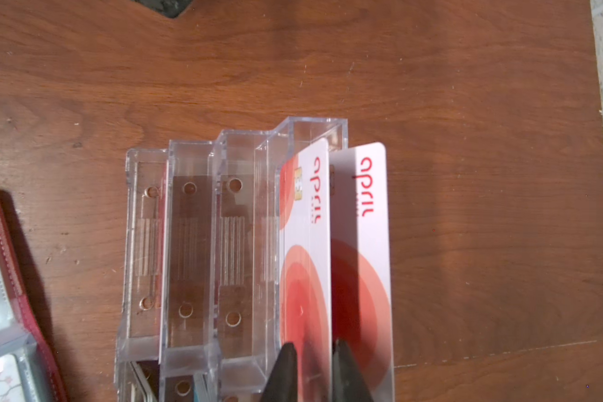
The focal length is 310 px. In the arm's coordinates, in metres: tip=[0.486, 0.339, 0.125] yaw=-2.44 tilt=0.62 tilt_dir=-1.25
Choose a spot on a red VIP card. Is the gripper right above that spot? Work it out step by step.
Red VIP card: pixel (303, 286)
Where the gripper would land: (311, 359)
Offset right in the image ≈ -0.001 m
Offset up in the image ≈ 0.019 m
Image right, in the arm's axes = (cos(yaw), sin(yaw)) = (cos(-2.44), sin(-2.44)) = (-0.764, -0.645)
Image up, in the arm's axes = (-sin(yaw), cos(yaw)) = (0.645, -0.764)
Move = offset right · image right + offset up · image up = -0.001 · (-0.764, -0.645) + 0.019 · (0.645, -0.764) = (0.013, -0.014) m
New position = tip + move = (0.486, 0.339) + (0.013, -0.014) = (0.499, 0.325) m
Length of the move = √(0.013² + (-0.014)²) = 0.019 m
Lined up (within 0.02 m)? 0.019 < 0.02, so yes
